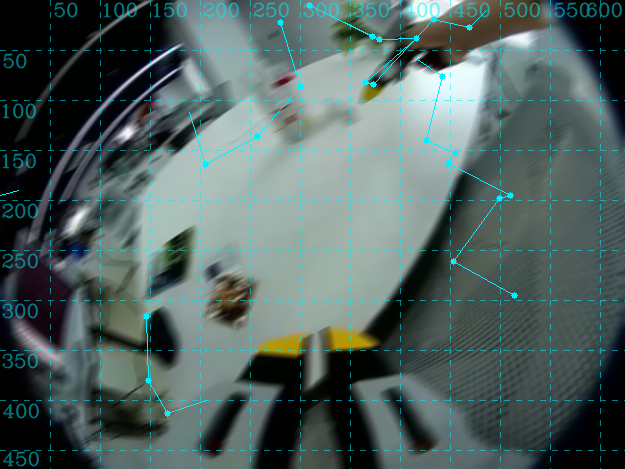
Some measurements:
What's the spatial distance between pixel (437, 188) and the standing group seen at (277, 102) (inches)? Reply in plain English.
The distance of pixel (437, 188) from the standing group seen at (277, 102) is about 12.2 inches.
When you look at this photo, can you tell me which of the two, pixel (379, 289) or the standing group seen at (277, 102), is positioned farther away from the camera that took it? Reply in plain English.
Of pixel (379, 289) and the standing group seen at (277, 102), the camera is farther from the standing group seen at (277, 102).
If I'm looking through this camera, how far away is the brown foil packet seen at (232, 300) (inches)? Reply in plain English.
The photo places the brown foil packet seen at (232, 300) at a depth of 9.3 inches.
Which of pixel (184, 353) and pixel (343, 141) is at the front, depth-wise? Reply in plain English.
Of pixel (184, 353) and pixel (343, 141), the lower depth value goes to pixel (184, 353).
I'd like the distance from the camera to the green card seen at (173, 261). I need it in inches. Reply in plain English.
The green card seen at (173, 261) has a depth from the camera of 12.9 inches.
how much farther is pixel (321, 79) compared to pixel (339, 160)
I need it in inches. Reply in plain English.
The range offset of pixel (321, 79) beyond pixel (339, 160) is 14.6 inches.
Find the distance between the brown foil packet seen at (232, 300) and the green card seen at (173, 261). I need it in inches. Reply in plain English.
Measured point to point, the brown foil packet seen at (232, 300) and the green card seen at (173, 261) are 7.7 inches apart.
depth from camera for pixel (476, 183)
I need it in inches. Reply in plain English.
Relative to the camera, pixel (476, 183) sits at a depth of 7.7 inches.
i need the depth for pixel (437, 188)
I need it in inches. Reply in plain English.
Relative to the camera, pixel (437, 188) sits at a depth of 8.9 inches.
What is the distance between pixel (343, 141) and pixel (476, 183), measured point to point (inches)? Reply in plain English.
Pixel (343, 141) and pixel (476, 183) sit about 9.4 inches from each other.
